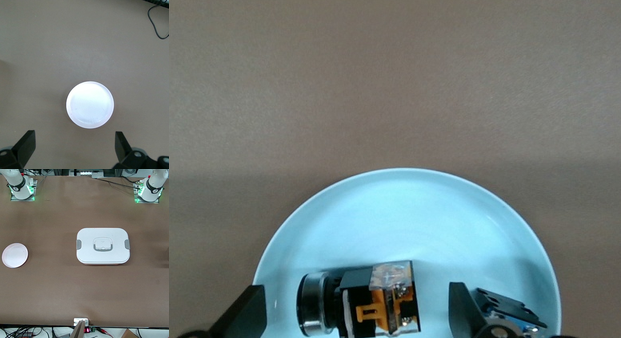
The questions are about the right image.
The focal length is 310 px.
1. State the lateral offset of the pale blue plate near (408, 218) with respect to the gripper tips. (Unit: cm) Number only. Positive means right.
+2.9
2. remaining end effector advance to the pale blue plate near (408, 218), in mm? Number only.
34
